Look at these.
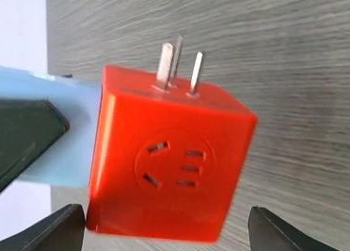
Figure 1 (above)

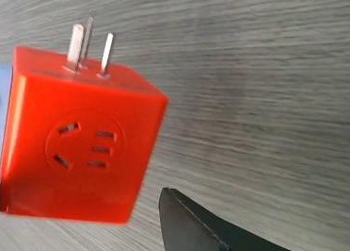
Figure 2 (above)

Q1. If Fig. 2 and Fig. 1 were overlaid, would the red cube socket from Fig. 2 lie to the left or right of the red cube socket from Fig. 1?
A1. left

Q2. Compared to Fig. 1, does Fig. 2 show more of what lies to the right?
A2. yes

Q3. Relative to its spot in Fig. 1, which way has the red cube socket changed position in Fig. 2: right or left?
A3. left

